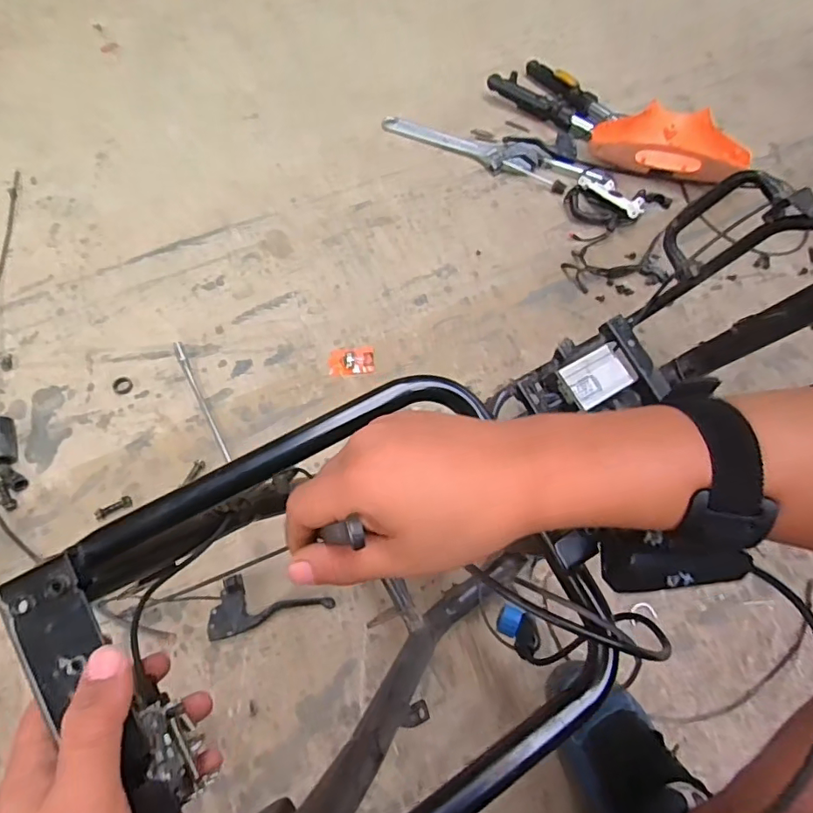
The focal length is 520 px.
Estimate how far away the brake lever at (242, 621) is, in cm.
68.2
